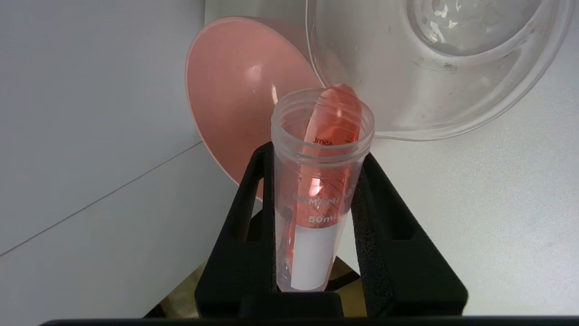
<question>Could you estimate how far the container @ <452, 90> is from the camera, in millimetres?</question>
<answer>About 196 mm.</answer>
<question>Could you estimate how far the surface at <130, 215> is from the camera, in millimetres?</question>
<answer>About 408 mm.</answer>
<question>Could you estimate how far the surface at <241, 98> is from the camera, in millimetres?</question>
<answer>About 277 mm.</answer>
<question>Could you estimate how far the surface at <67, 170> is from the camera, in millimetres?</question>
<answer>About 284 mm.</answer>
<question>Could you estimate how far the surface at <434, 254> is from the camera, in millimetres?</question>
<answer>About 71 mm.</answer>
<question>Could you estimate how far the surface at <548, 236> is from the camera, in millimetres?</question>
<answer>About 202 mm.</answer>
